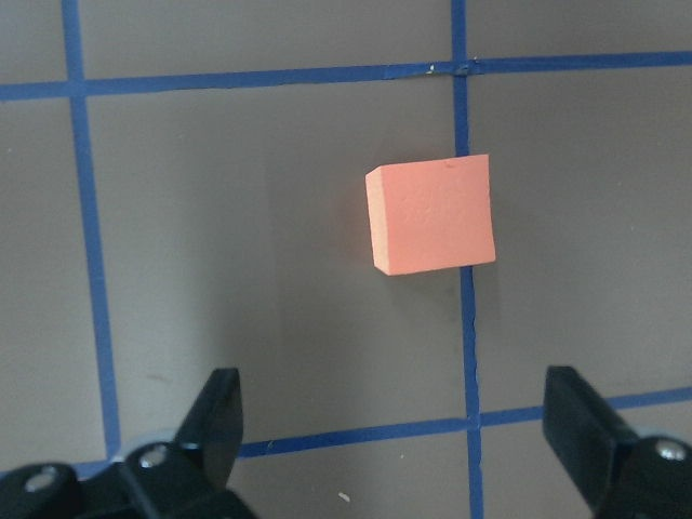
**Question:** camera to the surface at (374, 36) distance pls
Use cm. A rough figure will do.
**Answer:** About 33 cm from the camera.

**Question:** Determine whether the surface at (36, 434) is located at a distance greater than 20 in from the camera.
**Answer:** no

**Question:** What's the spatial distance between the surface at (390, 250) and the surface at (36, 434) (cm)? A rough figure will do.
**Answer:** Roughly 26 cm.

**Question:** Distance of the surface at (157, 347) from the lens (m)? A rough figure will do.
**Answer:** About 0.33 m from the camera.

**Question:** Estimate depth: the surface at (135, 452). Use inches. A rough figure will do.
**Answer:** Estimated at 4 in.

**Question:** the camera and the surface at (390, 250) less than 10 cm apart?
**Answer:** no

